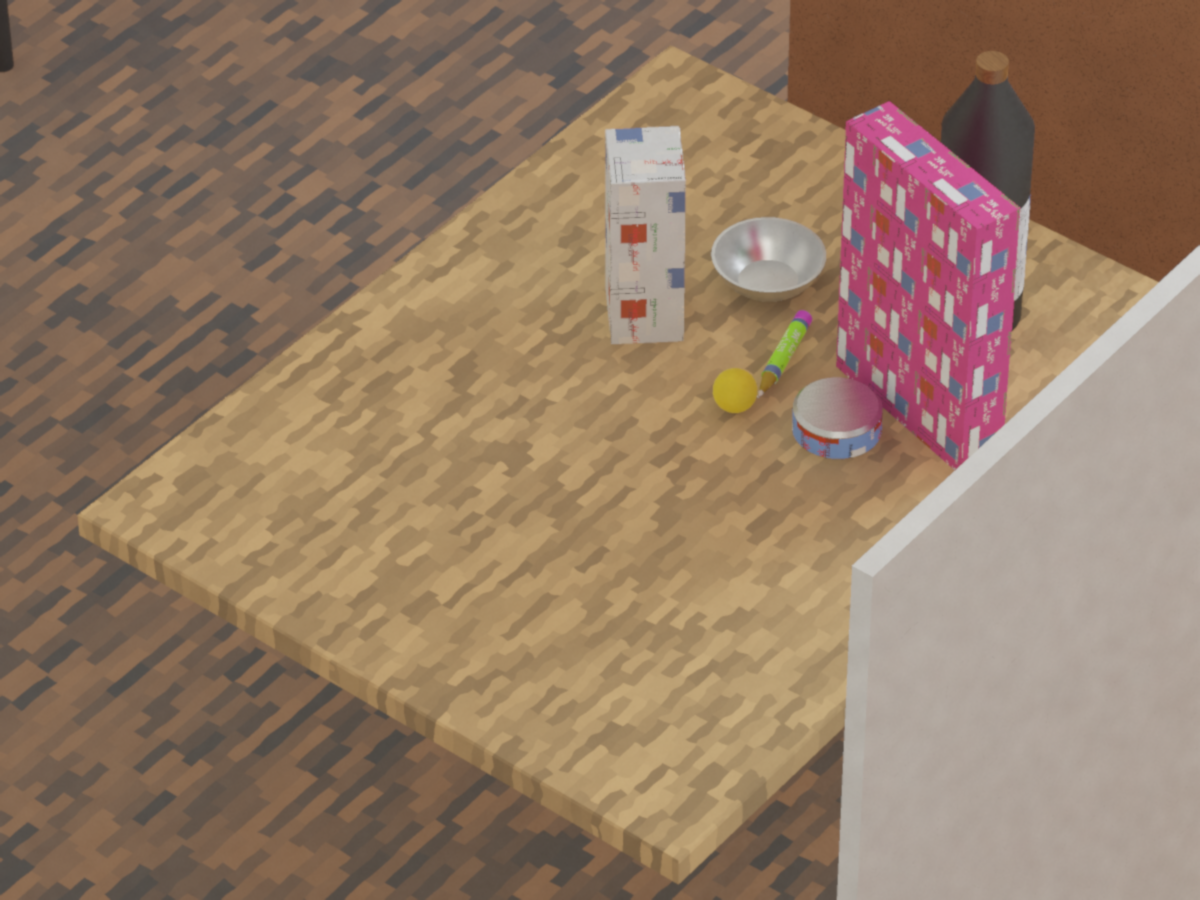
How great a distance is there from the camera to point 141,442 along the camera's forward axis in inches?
223.26

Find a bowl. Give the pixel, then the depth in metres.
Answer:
(768, 258), 4.897 metres

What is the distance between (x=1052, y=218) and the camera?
5.268 metres

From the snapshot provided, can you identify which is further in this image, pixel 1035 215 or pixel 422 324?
pixel 1035 215

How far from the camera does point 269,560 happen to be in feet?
15.064

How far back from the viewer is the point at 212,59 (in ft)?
20.296

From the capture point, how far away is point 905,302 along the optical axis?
15.174 ft

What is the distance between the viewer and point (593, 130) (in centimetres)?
505.1

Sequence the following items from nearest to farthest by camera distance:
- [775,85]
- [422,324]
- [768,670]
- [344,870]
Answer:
[768,670], [422,324], [344,870], [775,85]

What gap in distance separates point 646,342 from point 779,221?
19.6 centimetres

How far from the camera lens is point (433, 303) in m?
4.856

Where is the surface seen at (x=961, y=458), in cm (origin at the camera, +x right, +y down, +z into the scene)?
(33.9, 0.8, 465.8)

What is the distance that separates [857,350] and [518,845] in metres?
0.771

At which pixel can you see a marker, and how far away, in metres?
(784,350), 4.779 metres

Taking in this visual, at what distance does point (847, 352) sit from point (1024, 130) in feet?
0.910

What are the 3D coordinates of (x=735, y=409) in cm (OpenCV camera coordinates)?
(12.9, -3.8, 471.9)

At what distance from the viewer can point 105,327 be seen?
5817mm

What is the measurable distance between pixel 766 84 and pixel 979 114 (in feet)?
4.969

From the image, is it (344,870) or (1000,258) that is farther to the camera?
(344,870)
